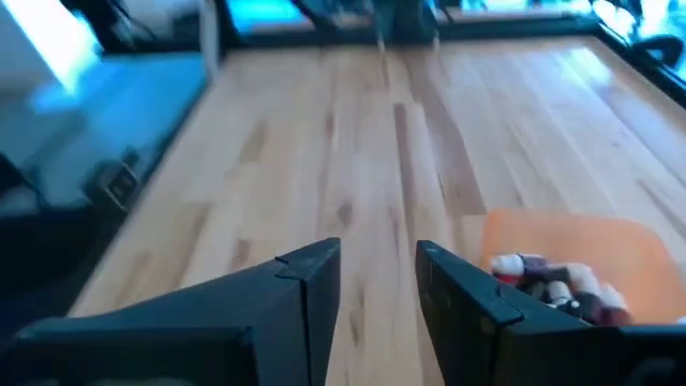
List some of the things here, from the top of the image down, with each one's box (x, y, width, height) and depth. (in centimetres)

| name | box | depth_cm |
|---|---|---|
| orange plastic tray | [480, 209, 206, 115] | 33.4 |
| small bottle | [491, 253, 58, 31] | 28.5 |
| small bottle | [567, 264, 36, 60] | 27.2 |
| small bottle | [548, 281, 33, 36] | 27.4 |
| small bottle | [598, 284, 34, 42] | 25.5 |

